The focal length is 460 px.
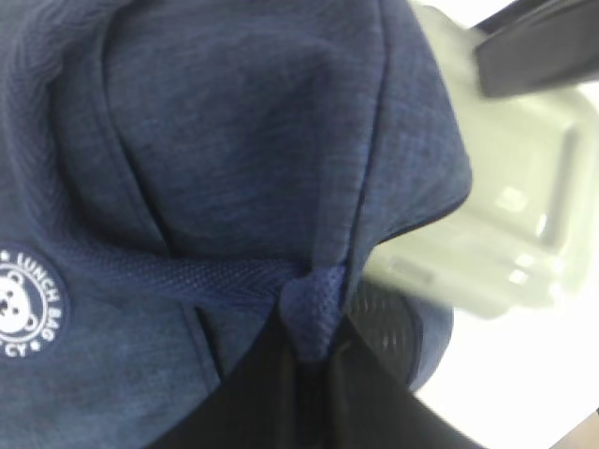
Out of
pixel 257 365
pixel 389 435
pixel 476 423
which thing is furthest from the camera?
pixel 476 423

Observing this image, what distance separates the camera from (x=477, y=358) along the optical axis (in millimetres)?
357

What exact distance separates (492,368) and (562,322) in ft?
0.237

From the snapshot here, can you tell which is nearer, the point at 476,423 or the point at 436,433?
the point at 436,433

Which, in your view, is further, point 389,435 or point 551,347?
point 551,347

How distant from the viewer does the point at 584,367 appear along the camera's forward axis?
37.6 cm

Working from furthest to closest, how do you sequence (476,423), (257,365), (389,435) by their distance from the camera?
(476,423) > (257,365) > (389,435)

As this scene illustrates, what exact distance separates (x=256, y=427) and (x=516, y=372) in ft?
1.176

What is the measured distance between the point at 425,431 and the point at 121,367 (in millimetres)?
120

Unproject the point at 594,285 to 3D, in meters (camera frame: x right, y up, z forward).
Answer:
(0.243, -0.063, 0.382)

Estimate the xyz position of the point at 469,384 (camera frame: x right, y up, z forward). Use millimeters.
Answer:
(129, -134, 354)

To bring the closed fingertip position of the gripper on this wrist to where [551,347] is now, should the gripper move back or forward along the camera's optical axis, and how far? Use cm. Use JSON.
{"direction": "forward", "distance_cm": 25.2}

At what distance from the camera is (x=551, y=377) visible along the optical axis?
369mm

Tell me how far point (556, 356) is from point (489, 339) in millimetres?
61

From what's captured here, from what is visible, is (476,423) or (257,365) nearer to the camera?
(257,365)

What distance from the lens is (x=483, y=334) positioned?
0.360 m

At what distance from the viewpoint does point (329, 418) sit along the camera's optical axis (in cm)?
7.3

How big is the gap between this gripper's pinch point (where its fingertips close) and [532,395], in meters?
0.323

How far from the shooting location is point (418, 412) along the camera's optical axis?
0.070 meters

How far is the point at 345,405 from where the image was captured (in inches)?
2.83

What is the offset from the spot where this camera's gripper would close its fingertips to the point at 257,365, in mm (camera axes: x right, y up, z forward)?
(-10, 7, -35)

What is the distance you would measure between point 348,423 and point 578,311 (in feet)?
1.264

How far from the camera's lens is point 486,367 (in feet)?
1.175

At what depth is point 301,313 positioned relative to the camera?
0.098 metres

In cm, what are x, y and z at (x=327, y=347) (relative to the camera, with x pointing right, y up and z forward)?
(0.5, -2.7, 9.1)

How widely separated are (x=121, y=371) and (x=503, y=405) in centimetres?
31.2
